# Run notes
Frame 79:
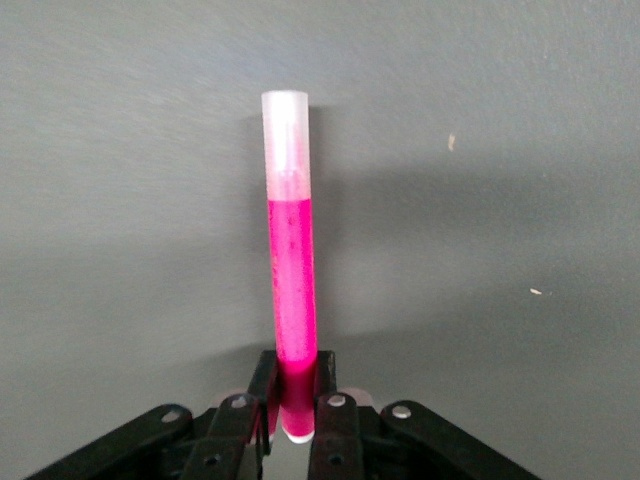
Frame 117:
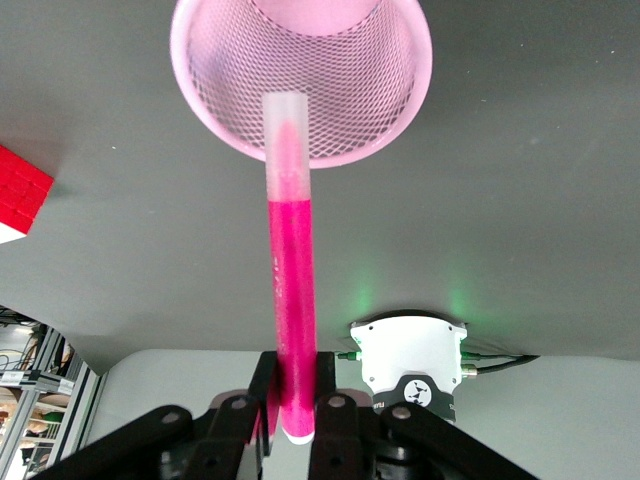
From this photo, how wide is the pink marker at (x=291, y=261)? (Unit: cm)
Roughly 1.4cm
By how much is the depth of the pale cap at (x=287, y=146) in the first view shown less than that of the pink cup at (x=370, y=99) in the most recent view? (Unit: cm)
4.9cm
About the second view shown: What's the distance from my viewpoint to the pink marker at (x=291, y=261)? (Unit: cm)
Roughly 13.1cm
